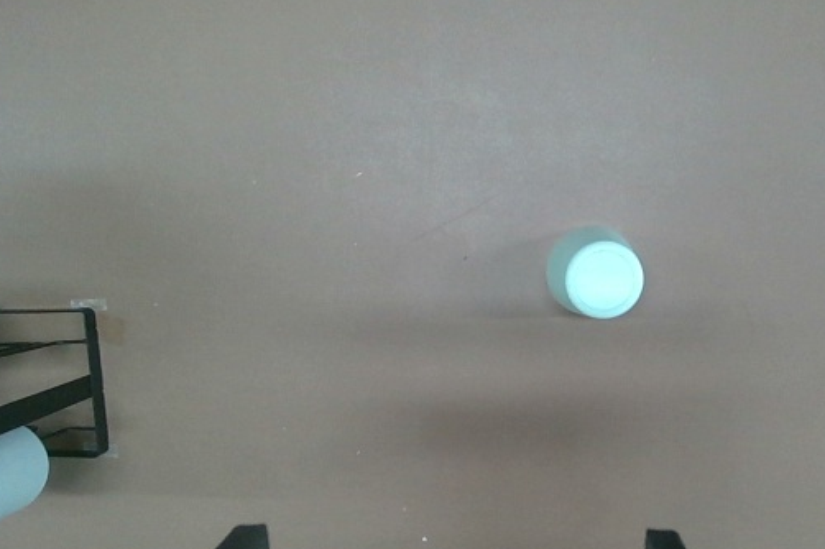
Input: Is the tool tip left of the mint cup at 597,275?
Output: yes
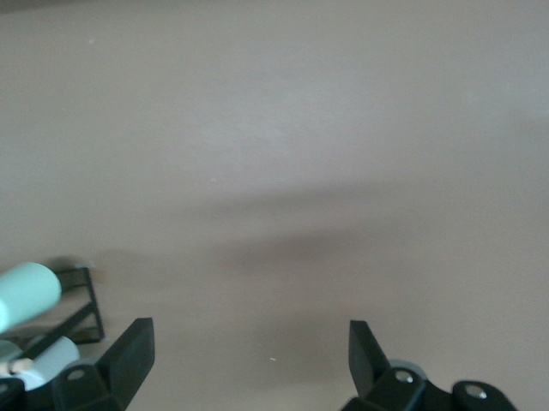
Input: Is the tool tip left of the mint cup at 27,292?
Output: no
